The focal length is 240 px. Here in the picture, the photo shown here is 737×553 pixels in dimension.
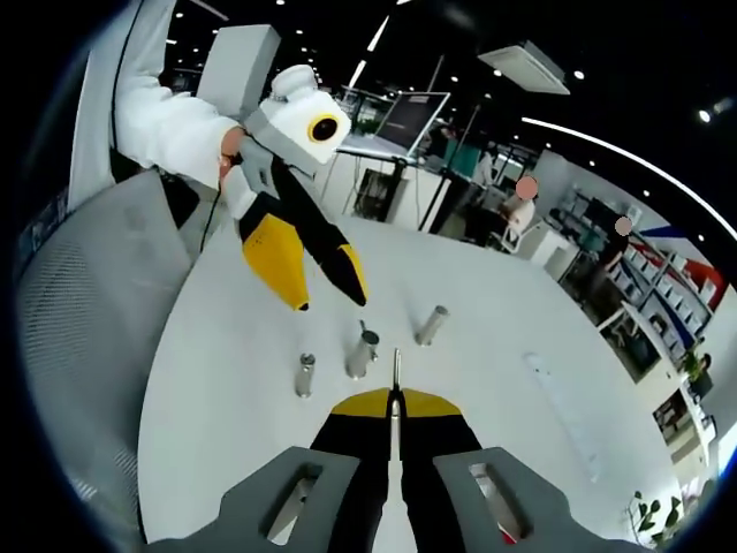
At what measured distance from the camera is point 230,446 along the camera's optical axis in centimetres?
15.1

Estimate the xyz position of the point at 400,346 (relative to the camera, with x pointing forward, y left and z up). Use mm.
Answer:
(327, -23, -88)

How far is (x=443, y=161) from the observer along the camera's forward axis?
175.5cm

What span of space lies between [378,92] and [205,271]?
5.404 m

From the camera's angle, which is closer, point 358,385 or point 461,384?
point 358,385

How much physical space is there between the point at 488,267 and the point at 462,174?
4.294ft

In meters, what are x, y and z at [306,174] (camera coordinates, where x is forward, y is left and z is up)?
(0.197, 0.069, 0.096)

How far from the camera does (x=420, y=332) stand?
34.0 cm

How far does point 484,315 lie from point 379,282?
0.223 metres

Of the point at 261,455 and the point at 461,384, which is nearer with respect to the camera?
the point at 261,455

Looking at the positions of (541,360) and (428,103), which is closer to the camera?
(541,360)

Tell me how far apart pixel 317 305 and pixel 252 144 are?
237mm

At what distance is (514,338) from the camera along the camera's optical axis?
0.432m

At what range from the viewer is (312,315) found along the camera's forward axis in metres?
0.318

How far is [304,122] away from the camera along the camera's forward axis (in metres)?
0.147

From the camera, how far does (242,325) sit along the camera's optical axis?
0.857 feet

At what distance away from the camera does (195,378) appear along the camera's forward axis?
0.601 ft

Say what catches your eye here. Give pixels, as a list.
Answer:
- cotter pin [395,366]
